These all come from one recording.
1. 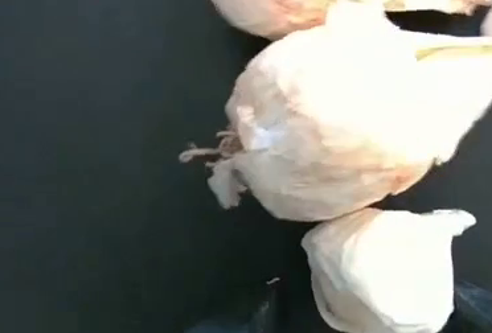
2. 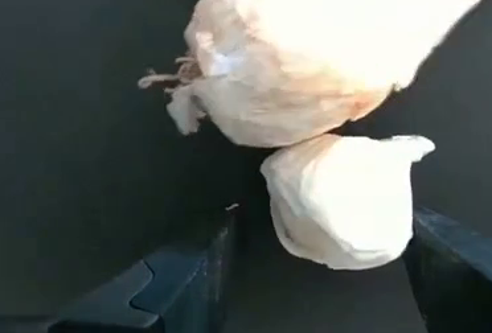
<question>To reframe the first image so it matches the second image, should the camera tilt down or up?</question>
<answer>Down.</answer>
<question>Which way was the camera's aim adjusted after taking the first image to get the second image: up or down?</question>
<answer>Down.</answer>
